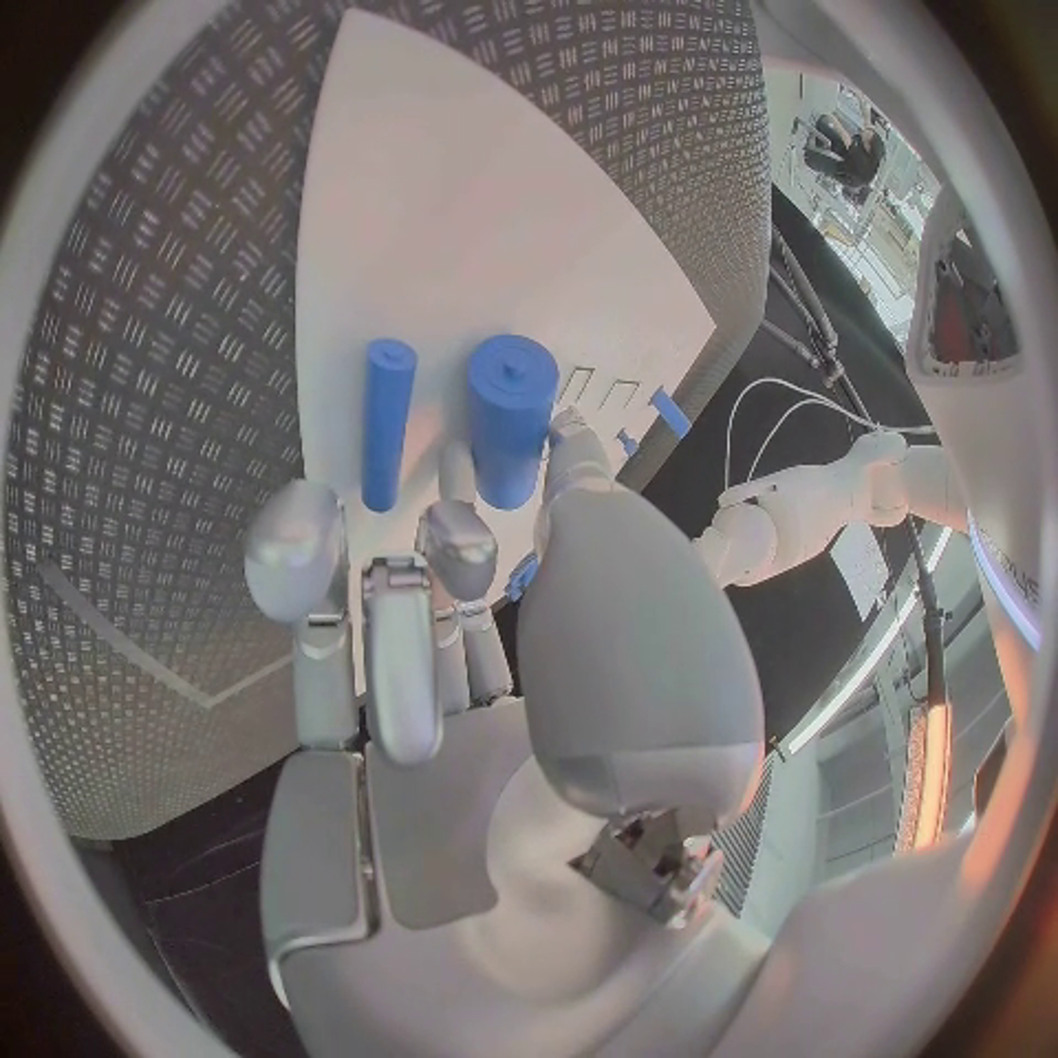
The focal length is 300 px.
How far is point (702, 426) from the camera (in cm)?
68.3
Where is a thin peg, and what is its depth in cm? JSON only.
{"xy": [384, 422], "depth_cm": 8.0}
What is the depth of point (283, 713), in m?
0.193
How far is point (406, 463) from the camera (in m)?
0.121
